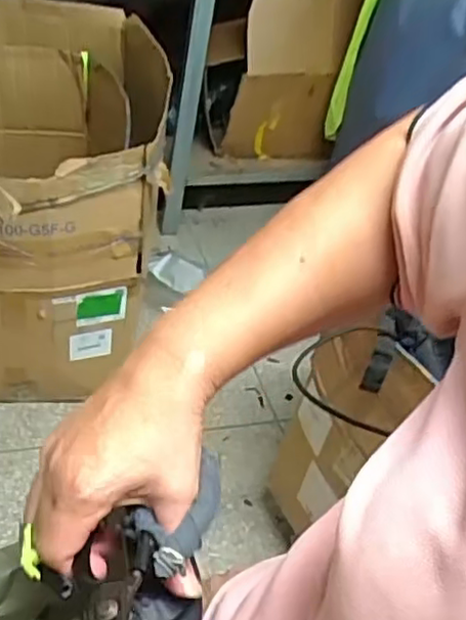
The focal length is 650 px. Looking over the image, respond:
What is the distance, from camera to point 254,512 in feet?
4.215

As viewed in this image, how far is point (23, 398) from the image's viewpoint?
1384 mm

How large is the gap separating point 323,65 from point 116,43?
22.42 inches

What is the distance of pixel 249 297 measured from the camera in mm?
367

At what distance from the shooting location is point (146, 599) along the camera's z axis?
0.316 metres

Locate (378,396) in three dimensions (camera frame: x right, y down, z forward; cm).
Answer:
(17.9, 12.1, 87.6)

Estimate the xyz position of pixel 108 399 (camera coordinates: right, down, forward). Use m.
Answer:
(-0.068, 0.050, 0.348)

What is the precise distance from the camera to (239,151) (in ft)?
6.467

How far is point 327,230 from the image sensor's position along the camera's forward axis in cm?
39.2

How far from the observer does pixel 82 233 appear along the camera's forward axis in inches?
44.96

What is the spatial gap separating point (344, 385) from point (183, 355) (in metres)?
0.563

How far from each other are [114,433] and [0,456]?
1.042 m

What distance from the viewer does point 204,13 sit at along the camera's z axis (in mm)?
1704

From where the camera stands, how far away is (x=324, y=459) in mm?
1019

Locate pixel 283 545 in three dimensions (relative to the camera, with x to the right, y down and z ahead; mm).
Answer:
(100, 471, 1254)
